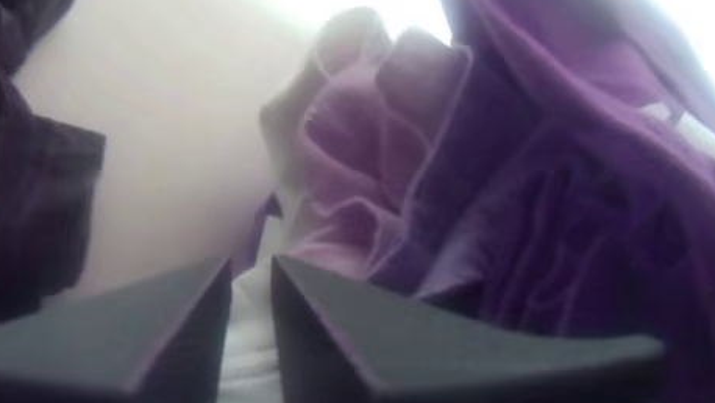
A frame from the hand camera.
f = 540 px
deeper of the surface at [214, 124] and the surface at [85, 75] = surface at [214, 124]
camera depth of the surface at [259, 386] (centimetres) = 12.9
Euclidean the surface at [217, 49]–the surface at [249, 74] (centimetres) = 2.2
